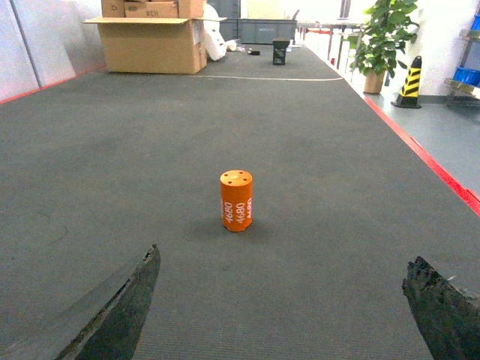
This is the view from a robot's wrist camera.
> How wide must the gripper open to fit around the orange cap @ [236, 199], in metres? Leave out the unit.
0.041
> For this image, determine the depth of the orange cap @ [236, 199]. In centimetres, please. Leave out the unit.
40.2
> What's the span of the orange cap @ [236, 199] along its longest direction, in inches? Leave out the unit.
3.5
